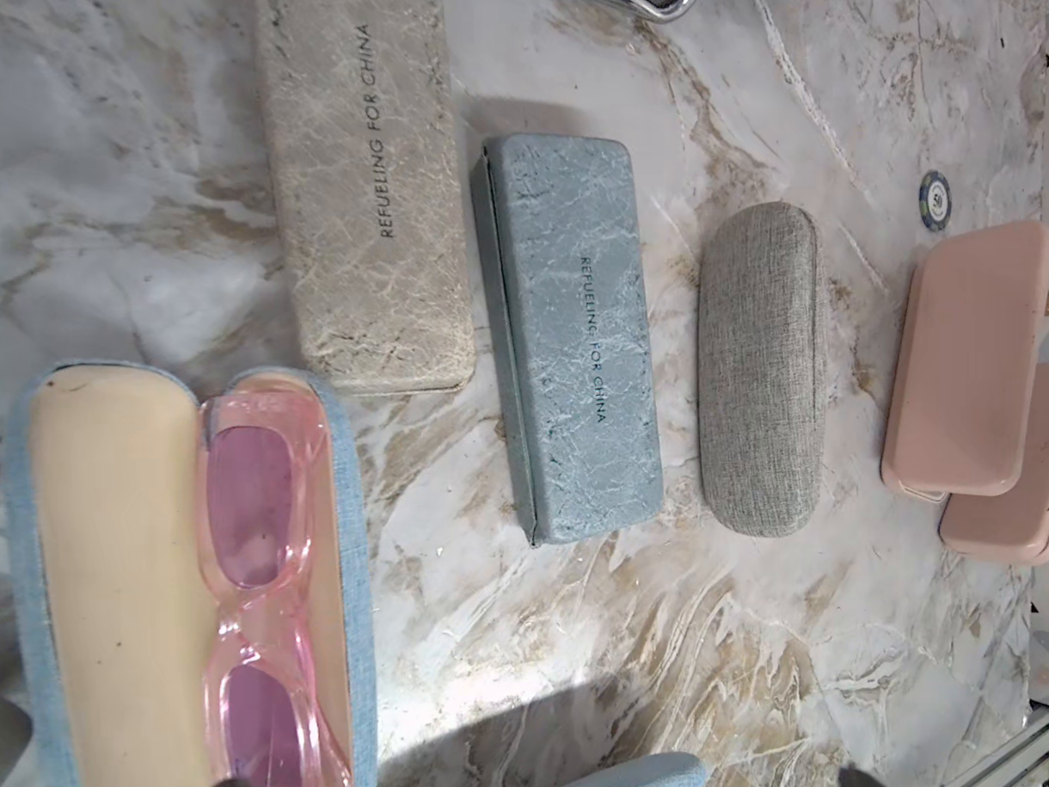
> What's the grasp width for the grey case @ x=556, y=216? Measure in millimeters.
70
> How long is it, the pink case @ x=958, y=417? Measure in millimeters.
159
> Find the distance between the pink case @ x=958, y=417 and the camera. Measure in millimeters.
366
